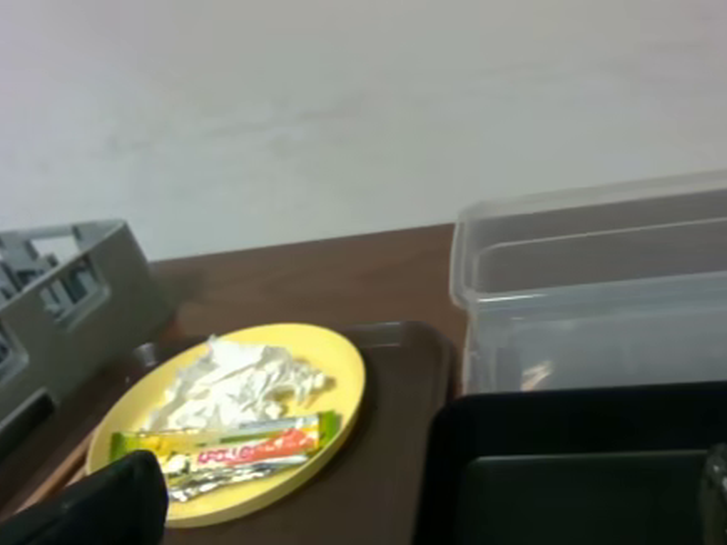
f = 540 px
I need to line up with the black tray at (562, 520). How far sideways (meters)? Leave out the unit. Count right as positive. 0.070
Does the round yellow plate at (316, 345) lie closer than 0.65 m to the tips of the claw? Yes
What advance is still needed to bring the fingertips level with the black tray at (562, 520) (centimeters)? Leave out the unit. 13.0
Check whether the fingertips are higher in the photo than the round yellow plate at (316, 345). No
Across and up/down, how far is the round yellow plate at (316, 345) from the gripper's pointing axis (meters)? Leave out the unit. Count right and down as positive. -0.082, 0.133
